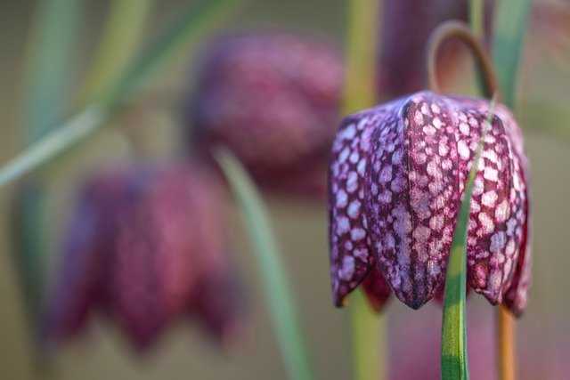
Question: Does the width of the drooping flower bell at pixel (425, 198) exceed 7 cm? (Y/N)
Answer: N

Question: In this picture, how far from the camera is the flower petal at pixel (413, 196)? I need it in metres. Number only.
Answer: 0.267

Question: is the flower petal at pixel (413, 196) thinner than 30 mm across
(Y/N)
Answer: Y

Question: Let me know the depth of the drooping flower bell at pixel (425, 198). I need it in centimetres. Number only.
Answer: 26.6

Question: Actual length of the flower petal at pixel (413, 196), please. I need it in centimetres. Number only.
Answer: 3.5

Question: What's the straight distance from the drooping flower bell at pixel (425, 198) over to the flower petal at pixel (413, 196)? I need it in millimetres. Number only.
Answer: 2

